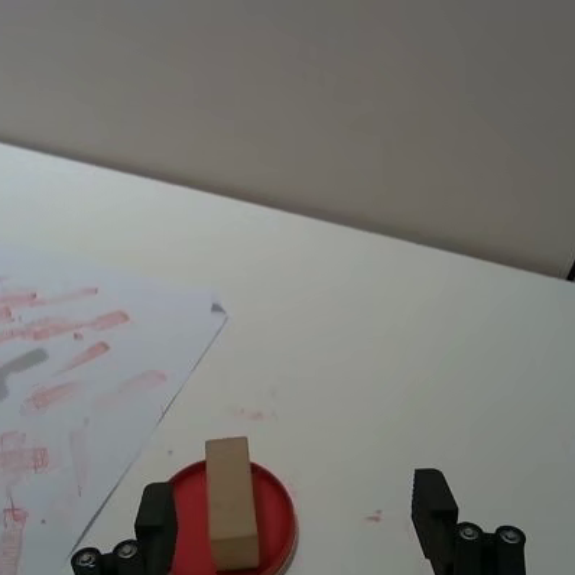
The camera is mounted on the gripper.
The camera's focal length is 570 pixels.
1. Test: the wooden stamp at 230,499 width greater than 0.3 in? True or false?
true
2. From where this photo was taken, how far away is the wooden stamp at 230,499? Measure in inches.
Its depth is about 8.9 in.
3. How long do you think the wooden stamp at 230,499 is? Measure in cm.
Roughly 5.4 cm at its longest.
